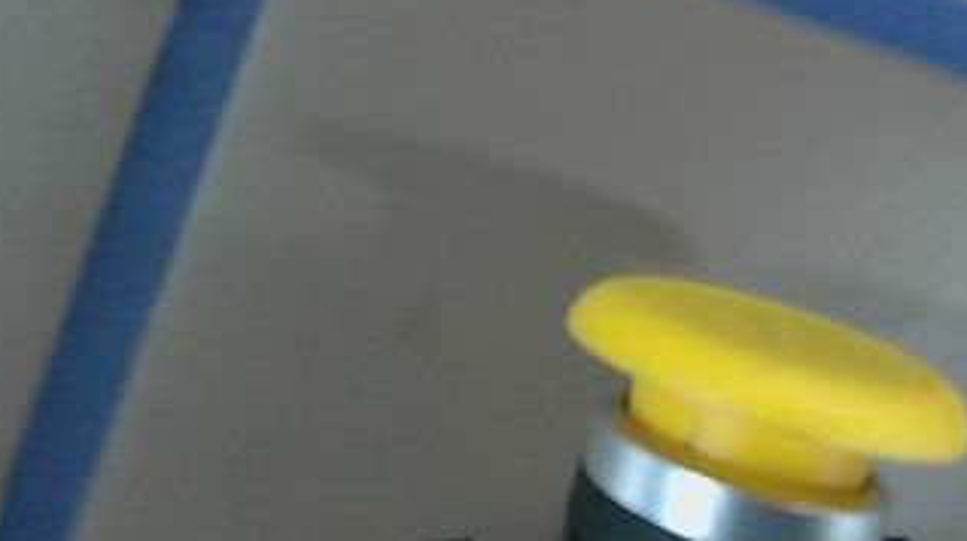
The longest measurement of the yellow button located at column 758, row 393 is around 3.7 cm.
